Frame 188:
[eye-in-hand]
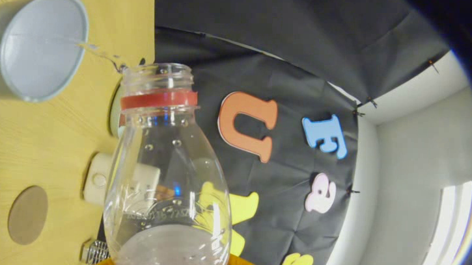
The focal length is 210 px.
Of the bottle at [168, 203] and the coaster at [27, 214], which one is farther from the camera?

coaster

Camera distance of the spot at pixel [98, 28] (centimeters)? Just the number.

32.9

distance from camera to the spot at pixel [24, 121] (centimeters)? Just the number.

17.4

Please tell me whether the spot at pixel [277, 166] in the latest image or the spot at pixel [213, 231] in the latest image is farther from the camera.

spot at pixel [277, 166] in the latest image

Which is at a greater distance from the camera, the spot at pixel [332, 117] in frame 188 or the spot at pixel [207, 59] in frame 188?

spot at pixel [332, 117] in frame 188

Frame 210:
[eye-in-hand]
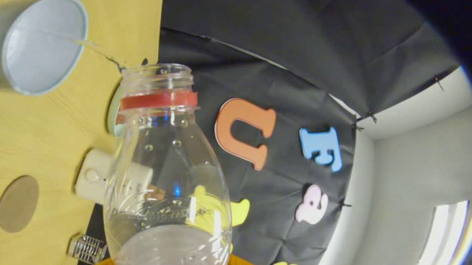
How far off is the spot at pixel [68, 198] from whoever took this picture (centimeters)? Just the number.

34.4

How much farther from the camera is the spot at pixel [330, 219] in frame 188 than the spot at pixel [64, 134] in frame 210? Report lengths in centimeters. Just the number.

90.6

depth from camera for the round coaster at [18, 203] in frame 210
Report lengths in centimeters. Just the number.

16.9

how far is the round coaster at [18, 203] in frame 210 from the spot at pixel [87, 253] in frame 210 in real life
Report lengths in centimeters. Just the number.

35.7

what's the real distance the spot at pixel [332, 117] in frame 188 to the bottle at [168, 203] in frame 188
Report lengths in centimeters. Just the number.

149.8

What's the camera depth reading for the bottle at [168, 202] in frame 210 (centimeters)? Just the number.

7.7

